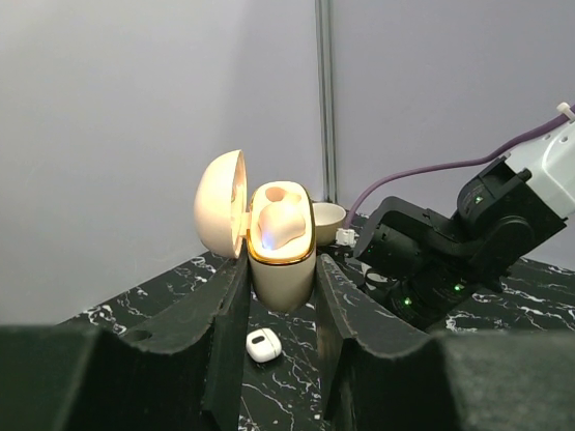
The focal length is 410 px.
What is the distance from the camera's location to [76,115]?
24.14 inches

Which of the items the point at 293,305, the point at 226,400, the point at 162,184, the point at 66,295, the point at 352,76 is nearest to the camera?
the point at 226,400

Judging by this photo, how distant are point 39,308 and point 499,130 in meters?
0.868

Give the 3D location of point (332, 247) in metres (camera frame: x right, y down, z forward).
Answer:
(0.092, 0.065, 0.842)

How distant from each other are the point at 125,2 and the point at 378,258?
561mm

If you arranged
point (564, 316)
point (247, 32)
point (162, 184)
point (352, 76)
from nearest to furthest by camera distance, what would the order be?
point (564, 316)
point (162, 184)
point (247, 32)
point (352, 76)

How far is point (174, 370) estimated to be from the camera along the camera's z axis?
0.046m

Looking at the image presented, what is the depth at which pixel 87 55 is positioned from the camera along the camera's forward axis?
1.976ft

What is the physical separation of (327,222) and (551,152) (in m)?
0.542

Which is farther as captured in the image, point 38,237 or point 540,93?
point 540,93

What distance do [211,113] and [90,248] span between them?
13.17 inches

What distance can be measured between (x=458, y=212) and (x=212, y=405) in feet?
1.230

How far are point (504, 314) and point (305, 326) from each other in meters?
0.302

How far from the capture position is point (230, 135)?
2.750 feet

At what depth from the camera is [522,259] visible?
0.739 meters

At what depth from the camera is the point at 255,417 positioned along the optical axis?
47.9cm

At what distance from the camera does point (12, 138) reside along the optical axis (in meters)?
0.561

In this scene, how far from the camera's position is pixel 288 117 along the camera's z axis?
0.947 metres

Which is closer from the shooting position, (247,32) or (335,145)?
(247,32)

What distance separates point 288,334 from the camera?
1.994ft

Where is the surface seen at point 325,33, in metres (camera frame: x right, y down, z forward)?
(0.090, -0.428, 0.941)

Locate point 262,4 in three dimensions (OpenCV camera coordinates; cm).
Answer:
(-5.1, -43.1, 81.6)

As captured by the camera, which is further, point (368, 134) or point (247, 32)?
point (368, 134)
